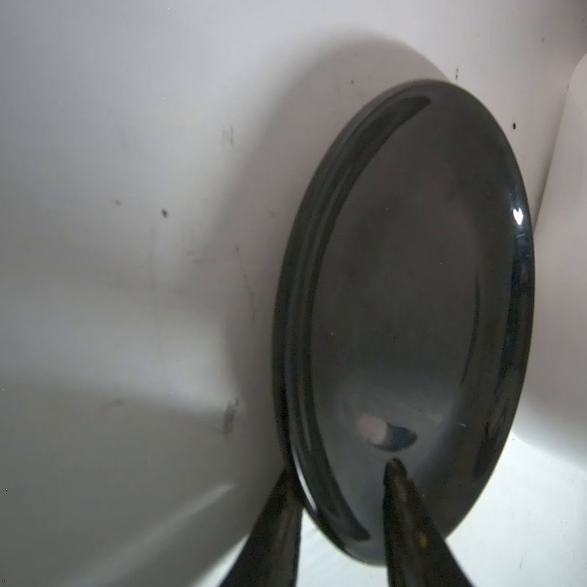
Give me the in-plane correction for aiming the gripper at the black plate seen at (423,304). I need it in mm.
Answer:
Right by 30 millimetres, then up by 31 millimetres.
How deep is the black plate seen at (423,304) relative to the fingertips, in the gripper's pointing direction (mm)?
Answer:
39 millimetres.
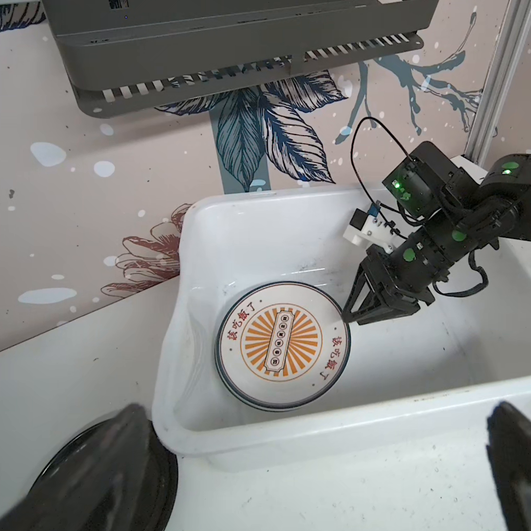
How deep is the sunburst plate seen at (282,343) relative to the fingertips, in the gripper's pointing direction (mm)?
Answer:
301 millimetres.
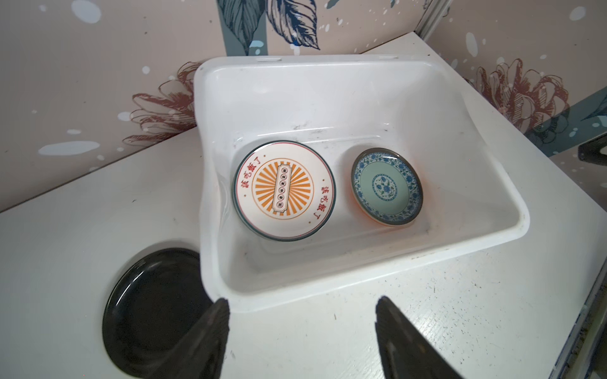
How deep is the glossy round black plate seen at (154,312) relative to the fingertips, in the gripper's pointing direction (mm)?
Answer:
136 millimetres.
